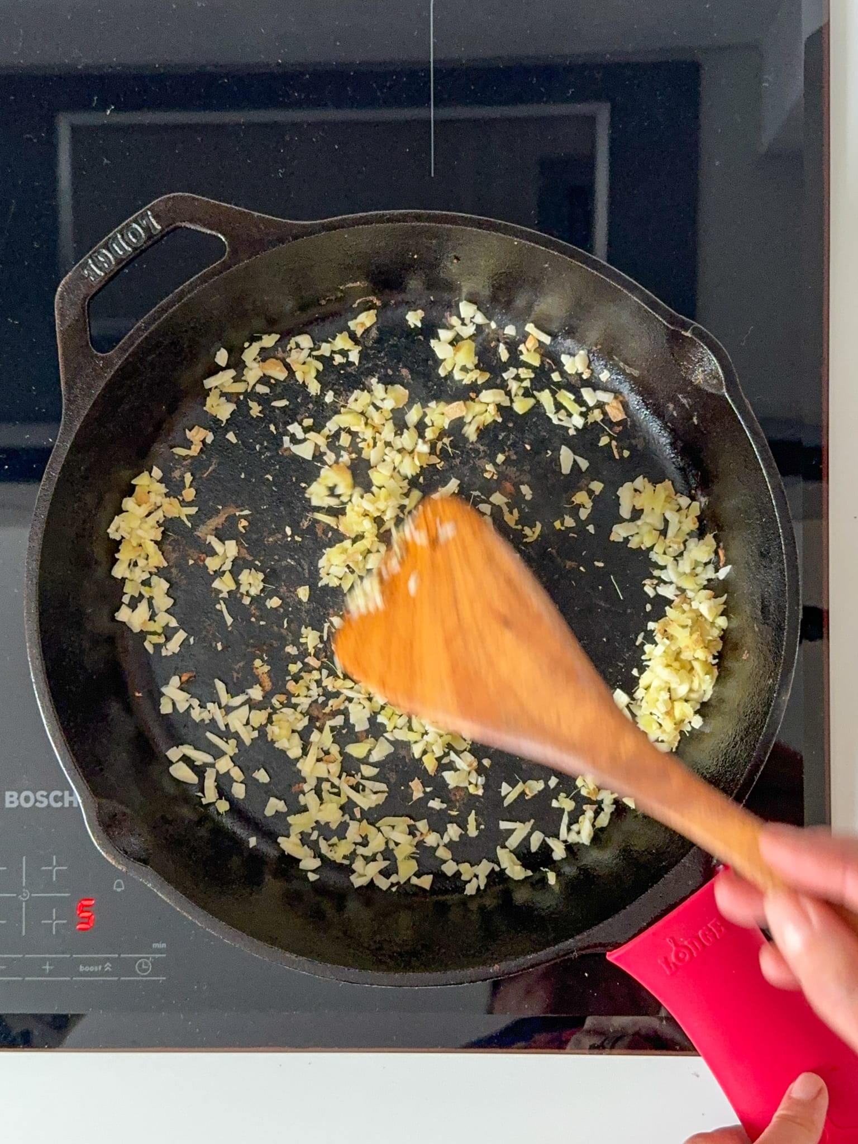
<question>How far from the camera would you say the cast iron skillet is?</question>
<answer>Roughly 484 mm.</answer>
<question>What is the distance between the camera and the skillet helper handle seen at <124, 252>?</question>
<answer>Maybe 423 mm.</answer>
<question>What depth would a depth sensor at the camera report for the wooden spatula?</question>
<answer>Somewhere near 436 mm.</answer>
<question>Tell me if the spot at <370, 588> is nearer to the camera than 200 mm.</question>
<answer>no</answer>
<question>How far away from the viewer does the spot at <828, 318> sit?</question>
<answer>Maybe 454 mm.</answer>
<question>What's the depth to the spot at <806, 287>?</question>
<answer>Its depth is about 452 mm.</answer>
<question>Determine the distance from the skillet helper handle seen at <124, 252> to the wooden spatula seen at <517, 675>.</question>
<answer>They're about 214 mm apart.</answer>
